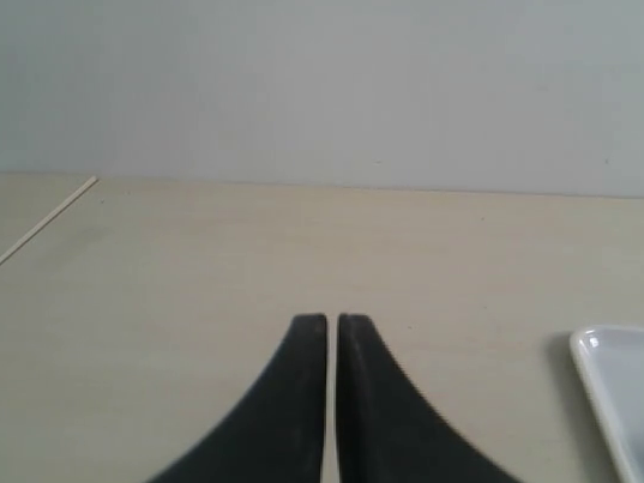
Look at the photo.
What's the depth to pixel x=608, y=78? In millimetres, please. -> It's roughly 599 millimetres from the lens.
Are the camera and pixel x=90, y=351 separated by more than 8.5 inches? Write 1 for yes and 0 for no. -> 1
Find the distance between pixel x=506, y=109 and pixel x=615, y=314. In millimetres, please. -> Best guess: 252 millimetres.
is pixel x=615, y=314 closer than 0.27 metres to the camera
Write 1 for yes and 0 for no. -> 0
